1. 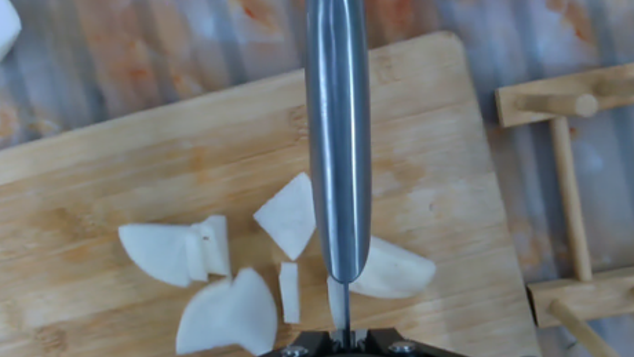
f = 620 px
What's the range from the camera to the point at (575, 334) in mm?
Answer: That's 302 millimetres.
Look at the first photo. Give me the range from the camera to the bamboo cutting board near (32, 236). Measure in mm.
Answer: 350 millimetres.
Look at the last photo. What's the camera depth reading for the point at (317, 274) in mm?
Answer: Its depth is about 341 millimetres.
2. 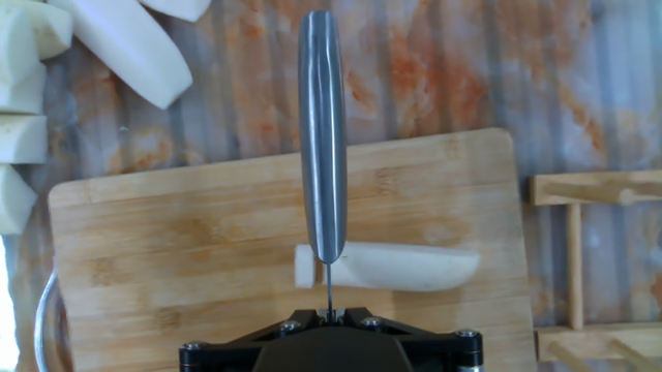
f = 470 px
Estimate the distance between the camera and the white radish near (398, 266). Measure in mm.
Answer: Roughly 317 millimetres.
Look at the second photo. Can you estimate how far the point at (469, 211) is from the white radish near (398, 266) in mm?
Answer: I'd say 67 millimetres.
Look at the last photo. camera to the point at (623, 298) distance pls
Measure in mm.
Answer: Somewhere near 351 millimetres.
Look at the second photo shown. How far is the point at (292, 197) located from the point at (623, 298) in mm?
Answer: roughly 258 millimetres
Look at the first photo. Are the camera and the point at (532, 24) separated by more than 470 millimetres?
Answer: nope
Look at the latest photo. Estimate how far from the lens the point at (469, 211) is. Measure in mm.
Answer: Depth: 335 millimetres.
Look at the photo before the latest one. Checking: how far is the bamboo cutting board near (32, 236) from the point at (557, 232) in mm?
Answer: Roughly 290 millimetres in a straight line.
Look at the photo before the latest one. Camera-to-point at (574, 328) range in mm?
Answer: Roughly 305 millimetres from the viewpoint.
